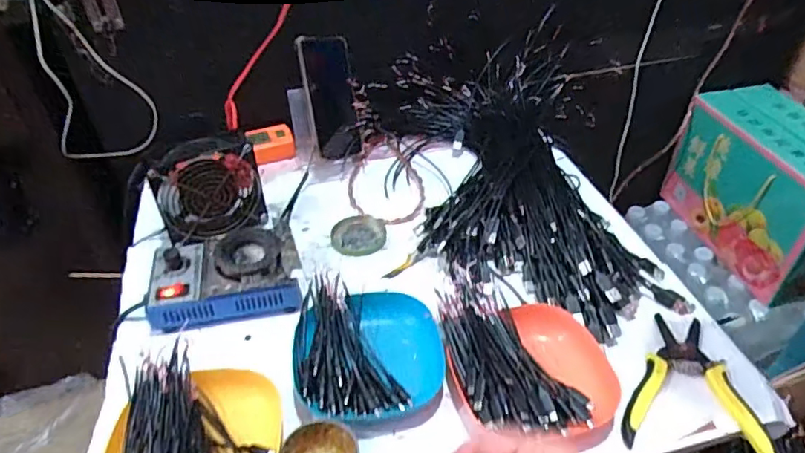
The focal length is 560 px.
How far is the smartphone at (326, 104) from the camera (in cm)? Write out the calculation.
Edge pixels: (319, 36), (344, 158)
Actual size parallel to the image plane ≈ 17.2 cm
Size in the image = √((344 - 319)² + (158 - 36)²) = 125 px
Distance from the camera = focal length · actual size / size in the image = 560 · 17.2 / 125 = 77.1 cm
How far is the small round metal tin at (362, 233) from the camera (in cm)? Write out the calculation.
Edge pixels: (330, 235), (386, 235)
Actual size parallel to the image plane ≈ 6.9 cm
Size in the image = 386 - 330 = 56 px
Distance from the camera = focal length · actual size / size in the image = 560 · 6.9 / 56 = 69.0 cm
